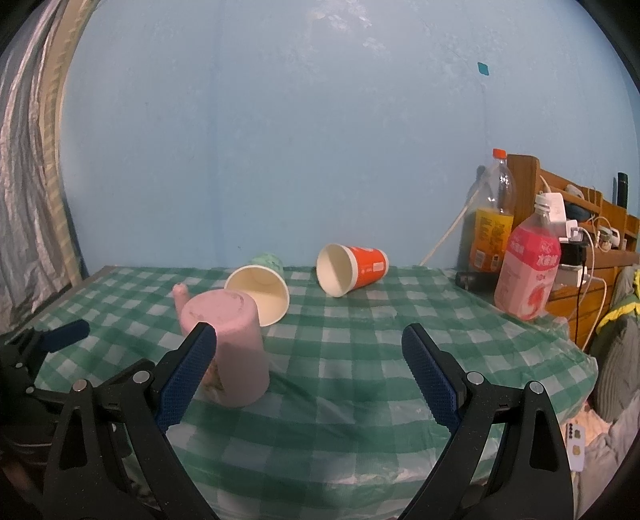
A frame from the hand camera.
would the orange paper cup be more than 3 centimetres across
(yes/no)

Yes

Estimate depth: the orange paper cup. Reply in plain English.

The camera is 40 centimetres from the orange paper cup.

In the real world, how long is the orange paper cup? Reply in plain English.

It measures roughly 12 centimetres.

